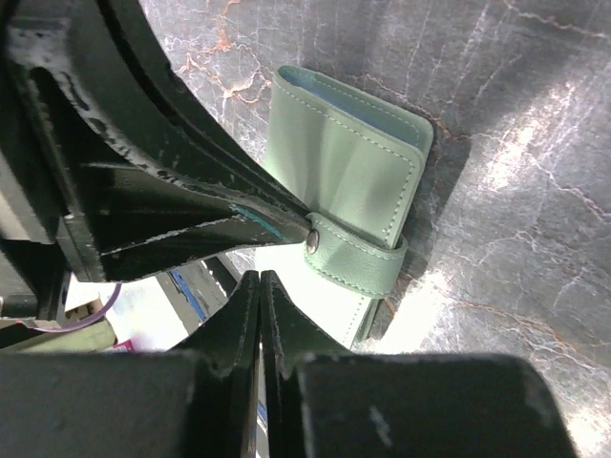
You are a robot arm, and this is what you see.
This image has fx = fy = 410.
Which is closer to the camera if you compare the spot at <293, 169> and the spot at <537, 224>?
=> The spot at <537, 224>.
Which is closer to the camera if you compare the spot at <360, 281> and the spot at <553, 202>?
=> The spot at <553, 202>.
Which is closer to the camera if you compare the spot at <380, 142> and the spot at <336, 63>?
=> The spot at <380, 142>.
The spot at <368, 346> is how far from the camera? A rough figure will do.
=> Roughly 7 inches.
